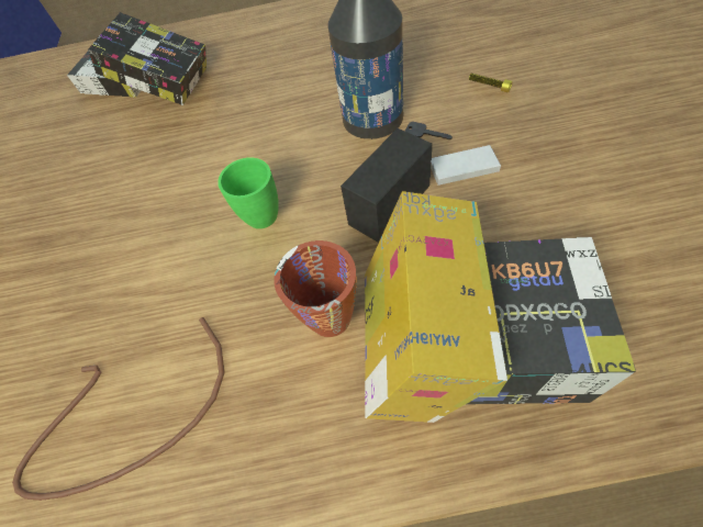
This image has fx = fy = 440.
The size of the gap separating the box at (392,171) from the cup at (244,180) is 6.2 centimetres.
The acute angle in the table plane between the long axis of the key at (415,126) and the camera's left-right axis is 25°.
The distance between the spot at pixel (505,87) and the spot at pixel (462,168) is 12.6 centimetres.
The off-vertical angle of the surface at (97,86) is 0°.
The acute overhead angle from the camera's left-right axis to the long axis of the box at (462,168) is 11°.
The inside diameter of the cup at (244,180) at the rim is 4.1 centimetres.
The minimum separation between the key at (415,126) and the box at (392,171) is 4.9 centimetres.
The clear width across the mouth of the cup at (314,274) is 4.8 centimetres.
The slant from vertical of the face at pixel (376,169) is 90°.
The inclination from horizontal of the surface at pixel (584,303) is 0°.
